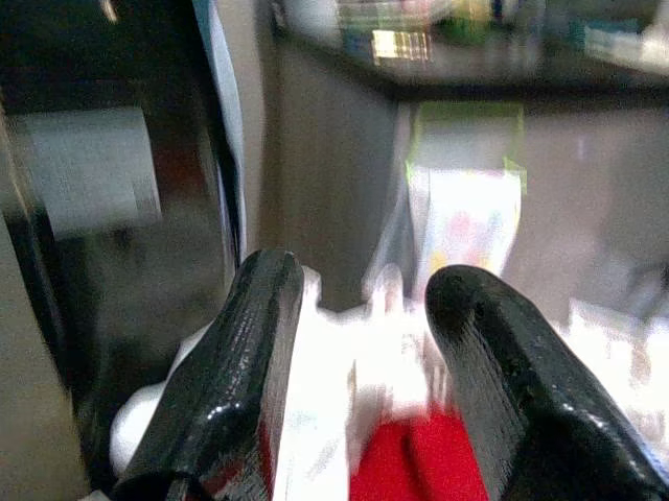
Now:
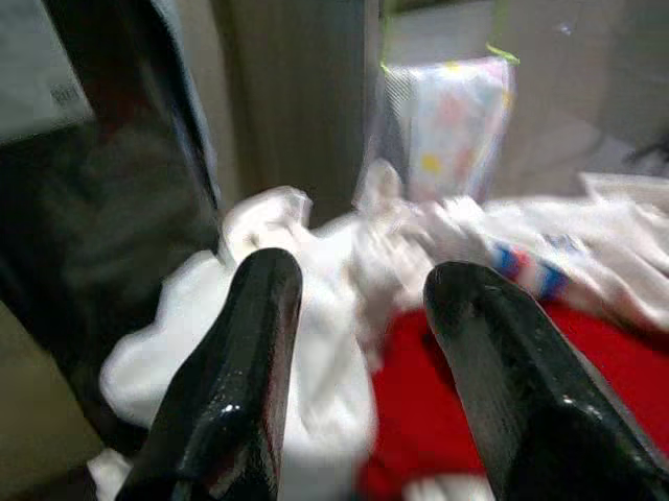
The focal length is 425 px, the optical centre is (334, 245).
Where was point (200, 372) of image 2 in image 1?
on the gripper
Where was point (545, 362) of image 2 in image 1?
on the gripper
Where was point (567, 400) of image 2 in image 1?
on the gripper
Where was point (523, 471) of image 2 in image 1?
on the gripper
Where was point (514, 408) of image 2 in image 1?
on the gripper
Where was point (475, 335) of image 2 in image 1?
on the gripper
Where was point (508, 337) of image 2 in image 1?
on the gripper
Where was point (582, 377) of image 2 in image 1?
on the gripper
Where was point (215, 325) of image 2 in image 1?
on the gripper
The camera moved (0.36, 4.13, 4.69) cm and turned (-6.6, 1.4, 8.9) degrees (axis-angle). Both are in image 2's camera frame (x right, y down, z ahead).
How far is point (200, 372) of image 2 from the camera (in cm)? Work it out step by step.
In image 1: it moves with the camera, so can't triangulate
Depth ≈ 6.2 cm
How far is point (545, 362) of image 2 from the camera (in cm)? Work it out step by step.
In image 1: it moves with the camera, so can't triangulate
Depth ≈ 6.2 cm
